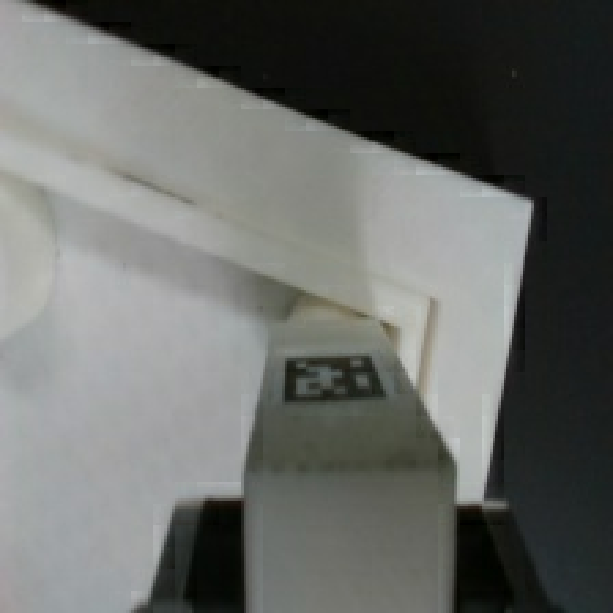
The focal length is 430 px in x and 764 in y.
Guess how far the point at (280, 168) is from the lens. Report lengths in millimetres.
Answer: 117 mm
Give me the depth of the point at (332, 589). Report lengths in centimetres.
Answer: 6.1 cm
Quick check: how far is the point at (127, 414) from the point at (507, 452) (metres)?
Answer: 0.134 m
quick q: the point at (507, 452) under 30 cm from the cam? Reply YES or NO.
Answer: YES
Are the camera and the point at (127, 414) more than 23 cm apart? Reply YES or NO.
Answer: NO
